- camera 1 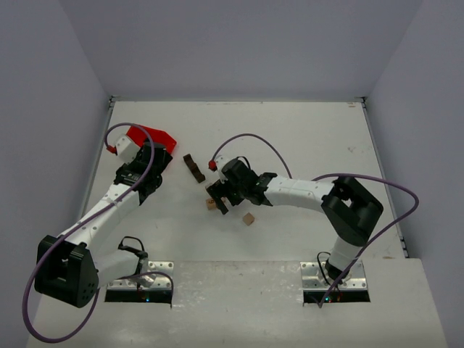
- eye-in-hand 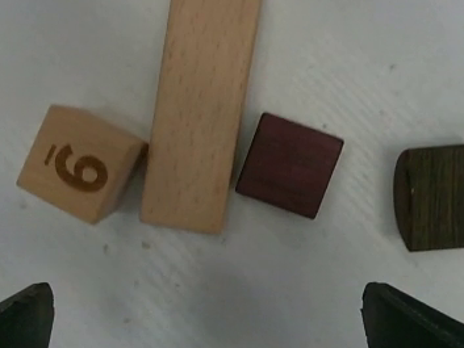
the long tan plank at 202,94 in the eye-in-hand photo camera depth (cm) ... 17.4
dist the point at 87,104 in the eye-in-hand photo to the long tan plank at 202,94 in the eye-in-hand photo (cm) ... 4.6
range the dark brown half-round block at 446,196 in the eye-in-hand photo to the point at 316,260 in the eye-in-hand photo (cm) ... 5.0
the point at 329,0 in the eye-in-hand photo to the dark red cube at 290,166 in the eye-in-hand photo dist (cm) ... 5.9
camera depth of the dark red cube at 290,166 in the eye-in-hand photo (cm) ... 17.5
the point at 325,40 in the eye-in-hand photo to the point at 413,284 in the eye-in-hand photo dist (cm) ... 9.4
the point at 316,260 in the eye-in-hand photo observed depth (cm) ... 19.1
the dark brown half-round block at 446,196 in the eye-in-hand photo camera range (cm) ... 17.1
